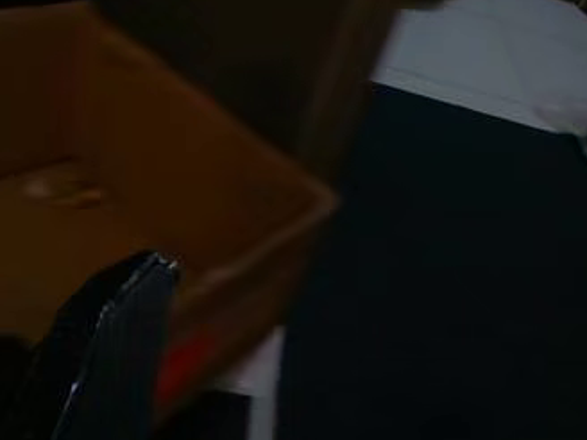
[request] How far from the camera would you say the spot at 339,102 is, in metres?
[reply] I'd say 0.823 metres.
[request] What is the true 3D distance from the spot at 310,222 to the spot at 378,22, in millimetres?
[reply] 346 millimetres or so.
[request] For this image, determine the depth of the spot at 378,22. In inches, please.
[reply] That's 29.9 inches.
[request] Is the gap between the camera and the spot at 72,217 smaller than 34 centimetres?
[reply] No.
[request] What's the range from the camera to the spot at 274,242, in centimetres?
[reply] Maybe 46.7 centimetres.
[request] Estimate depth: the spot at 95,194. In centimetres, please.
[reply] The spot at 95,194 sits about 70.5 centimetres away.
